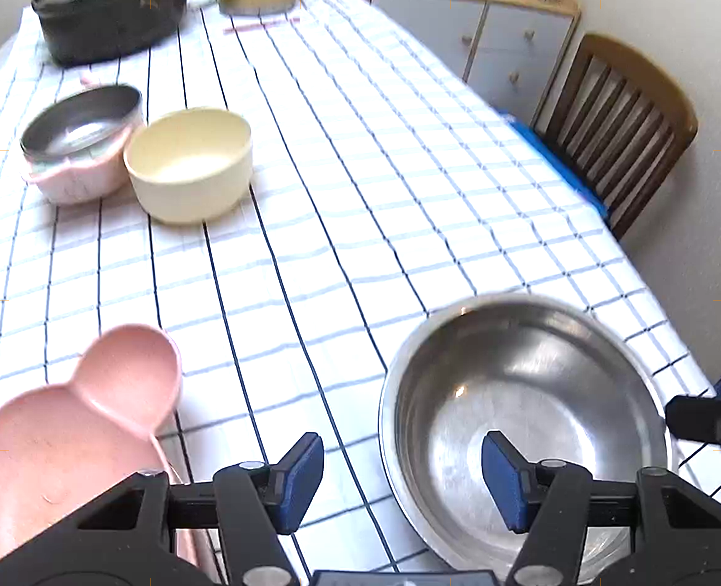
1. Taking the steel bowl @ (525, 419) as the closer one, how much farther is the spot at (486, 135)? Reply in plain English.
Around 215 millimetres, I think.
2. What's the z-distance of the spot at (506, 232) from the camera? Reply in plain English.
It's 406 millimetres away.
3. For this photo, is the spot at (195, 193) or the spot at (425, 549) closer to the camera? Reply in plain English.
It's the spot at (425, 549).
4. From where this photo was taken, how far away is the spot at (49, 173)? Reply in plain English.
Roughly 309 millimetres.
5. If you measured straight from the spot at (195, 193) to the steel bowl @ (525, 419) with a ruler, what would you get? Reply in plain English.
Estimated: 292 millimetres.
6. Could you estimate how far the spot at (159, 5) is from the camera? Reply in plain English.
Estimated at 539 millimetres.
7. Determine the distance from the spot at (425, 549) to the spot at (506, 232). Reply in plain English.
282 millimetres or so.
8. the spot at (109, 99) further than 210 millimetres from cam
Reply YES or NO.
YES.
